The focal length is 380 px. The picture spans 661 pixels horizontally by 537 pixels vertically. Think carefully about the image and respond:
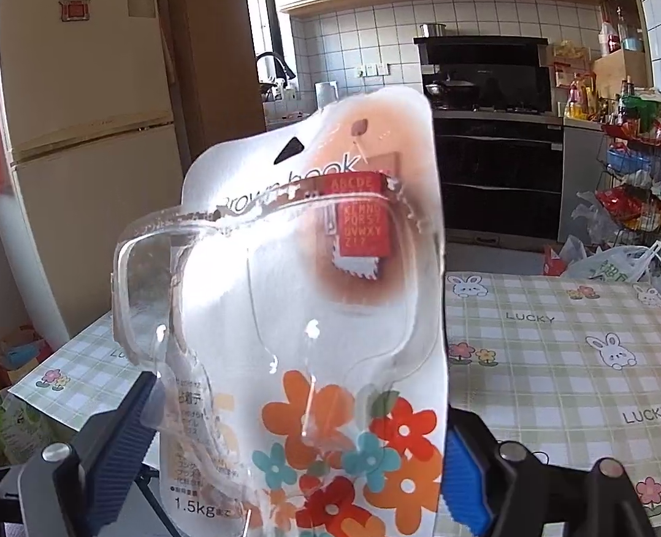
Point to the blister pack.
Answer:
(316, 327)

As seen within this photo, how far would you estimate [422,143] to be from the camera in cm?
9.8

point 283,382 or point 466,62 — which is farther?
point 466,62

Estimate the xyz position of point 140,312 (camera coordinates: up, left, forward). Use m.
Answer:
(-0.016, 0.071, 0.127)

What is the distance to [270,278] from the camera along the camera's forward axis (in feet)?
0.380

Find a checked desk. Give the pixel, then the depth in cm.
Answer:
[585, 376], 43.6 cm

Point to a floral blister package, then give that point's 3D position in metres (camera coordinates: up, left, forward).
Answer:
[316,364], at (-0.028, 0.004, 0.108)

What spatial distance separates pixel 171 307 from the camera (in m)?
0.131

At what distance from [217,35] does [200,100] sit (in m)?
0.234

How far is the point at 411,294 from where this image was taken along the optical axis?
95mm

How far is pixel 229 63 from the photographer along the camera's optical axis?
1007mm

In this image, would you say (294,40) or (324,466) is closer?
(324,466)

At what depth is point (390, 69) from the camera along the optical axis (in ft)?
8.099

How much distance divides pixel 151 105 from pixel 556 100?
2353 mm

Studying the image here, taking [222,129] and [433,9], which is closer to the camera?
[222,129]

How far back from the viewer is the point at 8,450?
27.57 inches

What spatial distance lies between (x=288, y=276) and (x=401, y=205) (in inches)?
1.57

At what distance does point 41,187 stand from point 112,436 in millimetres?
814

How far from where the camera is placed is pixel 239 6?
3.257 ft

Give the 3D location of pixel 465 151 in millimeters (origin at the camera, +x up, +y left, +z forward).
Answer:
(666, -784, 1993)
